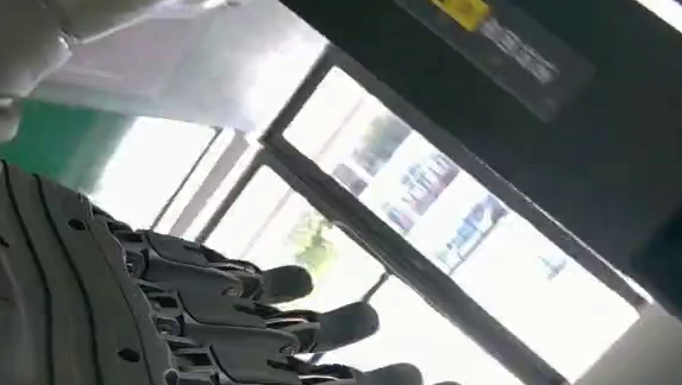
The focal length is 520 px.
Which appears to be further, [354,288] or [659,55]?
[354,288]

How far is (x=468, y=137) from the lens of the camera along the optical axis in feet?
1.271

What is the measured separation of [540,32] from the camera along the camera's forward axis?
0.365 meters

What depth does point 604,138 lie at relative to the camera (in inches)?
14.17

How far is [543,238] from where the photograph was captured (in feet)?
9.052

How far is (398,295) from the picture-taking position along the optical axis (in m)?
3.011

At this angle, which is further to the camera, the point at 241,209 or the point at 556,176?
the point at 241,209

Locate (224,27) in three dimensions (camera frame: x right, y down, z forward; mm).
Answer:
(-129, -183, 578)

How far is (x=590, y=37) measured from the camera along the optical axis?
0.356 metres

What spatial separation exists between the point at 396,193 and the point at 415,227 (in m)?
0.226

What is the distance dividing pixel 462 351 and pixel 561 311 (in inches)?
23.20

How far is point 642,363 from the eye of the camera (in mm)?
2340

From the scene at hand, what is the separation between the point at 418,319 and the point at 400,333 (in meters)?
0.146

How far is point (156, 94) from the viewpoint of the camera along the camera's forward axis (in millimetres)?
556

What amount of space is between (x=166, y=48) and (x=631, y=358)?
2580 mm

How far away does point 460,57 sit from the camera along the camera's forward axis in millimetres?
383

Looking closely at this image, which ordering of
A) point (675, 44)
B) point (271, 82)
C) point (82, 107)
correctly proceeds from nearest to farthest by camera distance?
point (675, 44) → point (82, 107) → point (271, 82)

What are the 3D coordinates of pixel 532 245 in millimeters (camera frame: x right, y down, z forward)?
(1050, 290, 2780)

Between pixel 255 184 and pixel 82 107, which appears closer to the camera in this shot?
pixel 82 107

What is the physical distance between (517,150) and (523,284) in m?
2.637

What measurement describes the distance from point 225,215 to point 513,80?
3.023 m

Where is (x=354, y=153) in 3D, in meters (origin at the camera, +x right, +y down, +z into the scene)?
(0.080, -0.224, 3.008)

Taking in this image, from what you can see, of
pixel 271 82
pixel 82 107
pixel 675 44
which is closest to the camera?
pixel 675 44
